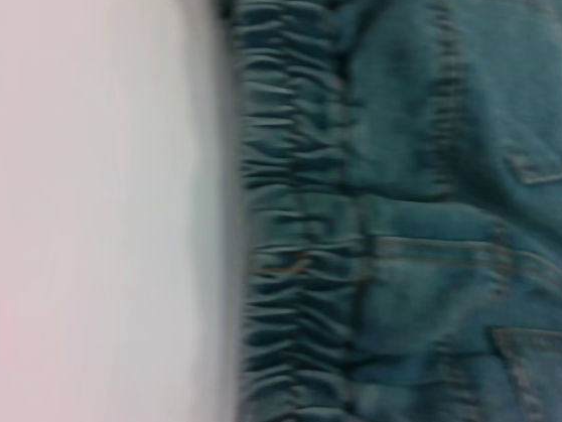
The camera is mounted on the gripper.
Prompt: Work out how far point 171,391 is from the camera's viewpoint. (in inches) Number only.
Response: 7.8

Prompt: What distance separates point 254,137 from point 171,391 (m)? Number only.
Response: 0.094

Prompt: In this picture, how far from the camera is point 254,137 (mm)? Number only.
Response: 228

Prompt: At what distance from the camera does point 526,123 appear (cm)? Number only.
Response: 30.3

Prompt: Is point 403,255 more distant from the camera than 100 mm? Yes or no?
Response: Yes

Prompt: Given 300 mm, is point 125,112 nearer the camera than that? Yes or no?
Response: Yes

